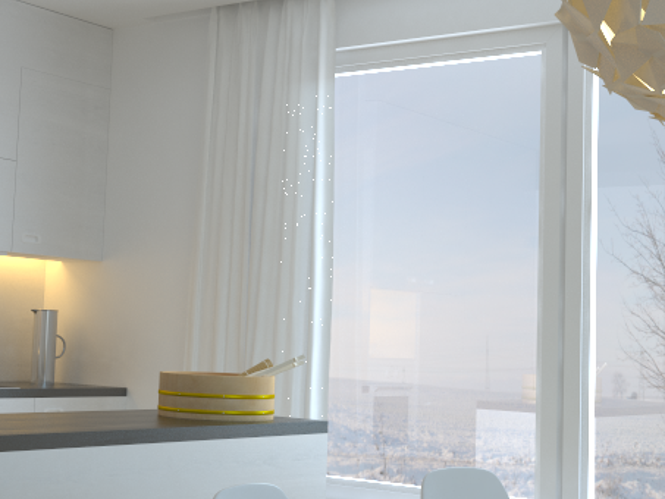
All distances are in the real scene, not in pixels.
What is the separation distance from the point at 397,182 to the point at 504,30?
77cm

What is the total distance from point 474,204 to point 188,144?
1.46 meters

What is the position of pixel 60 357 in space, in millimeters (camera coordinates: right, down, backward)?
(-1345, 536, -6357)

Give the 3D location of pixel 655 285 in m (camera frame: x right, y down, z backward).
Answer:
(1.16, 0.13, -4.88)

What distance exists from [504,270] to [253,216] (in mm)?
1130

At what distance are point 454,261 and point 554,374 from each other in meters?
0.62

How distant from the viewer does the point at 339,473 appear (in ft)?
18.2

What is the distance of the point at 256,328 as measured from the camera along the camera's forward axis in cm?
557

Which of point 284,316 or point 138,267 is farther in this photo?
point 138,267

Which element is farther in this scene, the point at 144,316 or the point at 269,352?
the point at 144,316

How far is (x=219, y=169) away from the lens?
230 inches

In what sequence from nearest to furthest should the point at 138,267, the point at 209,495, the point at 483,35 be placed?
the point at 209,495
the point at 483,35
the point at 138,267

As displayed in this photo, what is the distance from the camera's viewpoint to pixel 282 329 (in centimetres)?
552

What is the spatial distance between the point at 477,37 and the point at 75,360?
2.52 meters

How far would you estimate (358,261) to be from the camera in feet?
18.3

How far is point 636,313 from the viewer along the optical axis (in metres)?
4.91

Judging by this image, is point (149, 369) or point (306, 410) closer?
point (306, 410)

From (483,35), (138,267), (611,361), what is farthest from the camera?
(138,267)

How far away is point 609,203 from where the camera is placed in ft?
16.4

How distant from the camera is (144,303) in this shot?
6083 millimetres

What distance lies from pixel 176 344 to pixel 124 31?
5.17 feet

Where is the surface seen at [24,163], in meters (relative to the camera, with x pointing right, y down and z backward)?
(-1.41, -0.39, -5.82)

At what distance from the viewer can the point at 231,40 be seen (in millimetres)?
5878
